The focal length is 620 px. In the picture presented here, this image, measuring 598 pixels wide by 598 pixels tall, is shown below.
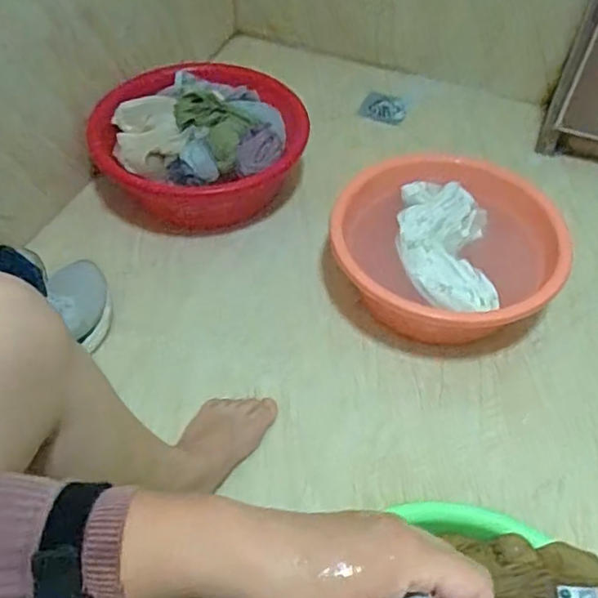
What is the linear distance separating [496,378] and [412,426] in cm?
14.9

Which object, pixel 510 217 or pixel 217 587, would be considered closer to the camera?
pixel 217 587

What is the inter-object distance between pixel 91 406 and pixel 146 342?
45.8 centimetres

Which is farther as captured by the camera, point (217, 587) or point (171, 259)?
point (171, 259)

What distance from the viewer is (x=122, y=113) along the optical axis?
3.578ft

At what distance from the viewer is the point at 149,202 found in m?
1.055

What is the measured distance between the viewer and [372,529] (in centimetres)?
31.4

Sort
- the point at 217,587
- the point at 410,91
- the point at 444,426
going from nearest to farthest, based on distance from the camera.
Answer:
the point at 217,587
the point at 444,426
the point at 410,91

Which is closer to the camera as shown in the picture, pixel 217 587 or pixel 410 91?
pixel 217 587

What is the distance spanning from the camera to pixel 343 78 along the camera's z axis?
4.451ft

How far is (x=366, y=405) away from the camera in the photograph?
0.857 metres

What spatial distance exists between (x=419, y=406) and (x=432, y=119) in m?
0.693

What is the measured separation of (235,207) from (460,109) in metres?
0.565

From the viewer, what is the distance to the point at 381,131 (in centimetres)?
129.8

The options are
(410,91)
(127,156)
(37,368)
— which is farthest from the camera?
(410,91)

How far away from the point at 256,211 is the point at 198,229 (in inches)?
4.28

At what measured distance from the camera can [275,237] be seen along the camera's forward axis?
108.1 centimetres

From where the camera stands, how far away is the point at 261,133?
3.497ft

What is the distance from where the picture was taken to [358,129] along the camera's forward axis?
4.249 feet

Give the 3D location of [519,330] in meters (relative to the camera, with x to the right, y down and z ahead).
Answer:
(0.333, 0.047, 0.939)

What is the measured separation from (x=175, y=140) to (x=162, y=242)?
176mm

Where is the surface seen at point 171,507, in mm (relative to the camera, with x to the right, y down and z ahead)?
(-64, 105, 314)

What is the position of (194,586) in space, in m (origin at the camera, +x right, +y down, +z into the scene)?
(-0.050, 0.138, 0.299)
